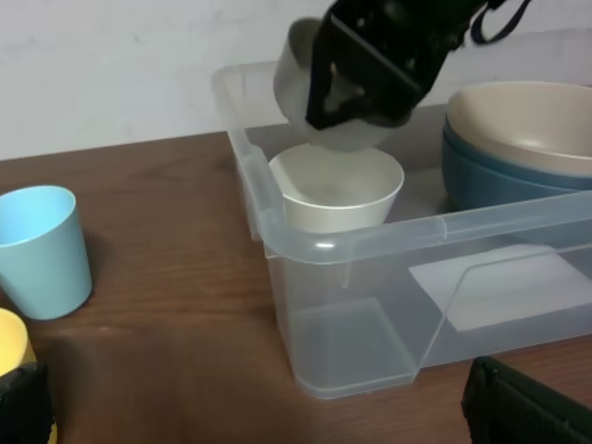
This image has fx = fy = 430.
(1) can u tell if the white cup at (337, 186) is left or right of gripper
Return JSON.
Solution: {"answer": "right"}
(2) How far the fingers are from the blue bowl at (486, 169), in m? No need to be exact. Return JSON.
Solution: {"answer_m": 0.31}
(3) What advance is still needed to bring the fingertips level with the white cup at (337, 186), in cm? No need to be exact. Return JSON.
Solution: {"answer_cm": 34}
